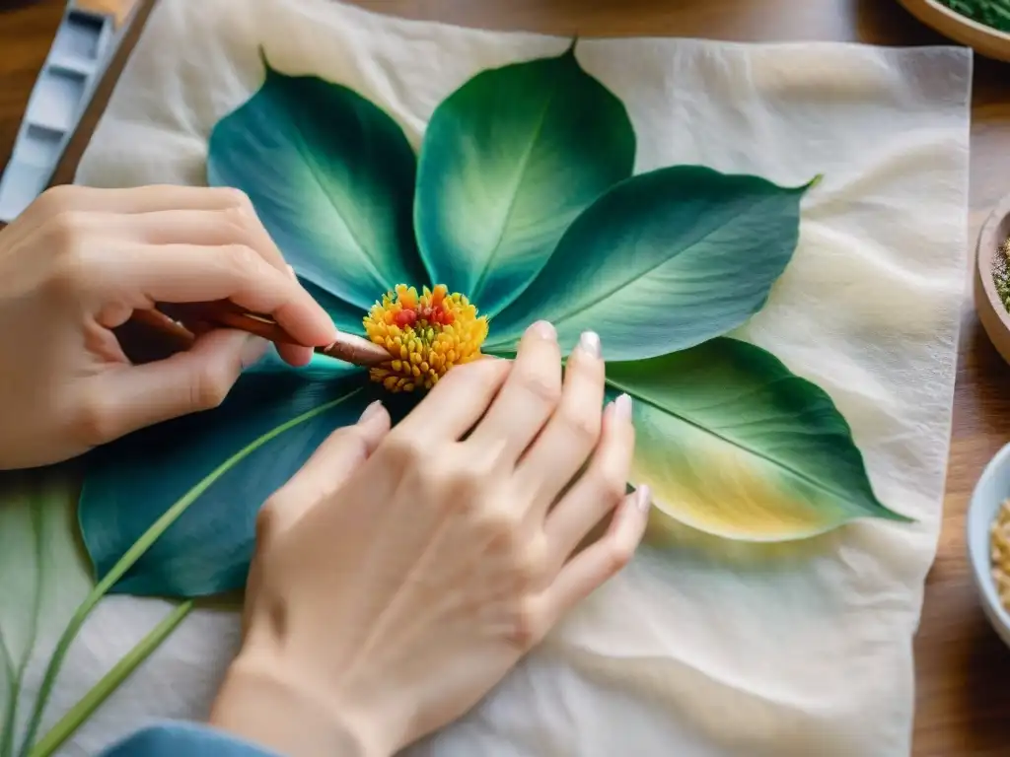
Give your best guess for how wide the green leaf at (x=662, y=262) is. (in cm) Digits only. 6
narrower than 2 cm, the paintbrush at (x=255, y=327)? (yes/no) yes
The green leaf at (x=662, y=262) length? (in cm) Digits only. 13
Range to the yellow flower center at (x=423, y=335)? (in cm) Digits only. 50
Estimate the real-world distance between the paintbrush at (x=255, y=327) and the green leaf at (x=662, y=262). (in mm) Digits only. 149
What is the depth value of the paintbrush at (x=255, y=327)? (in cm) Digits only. 49
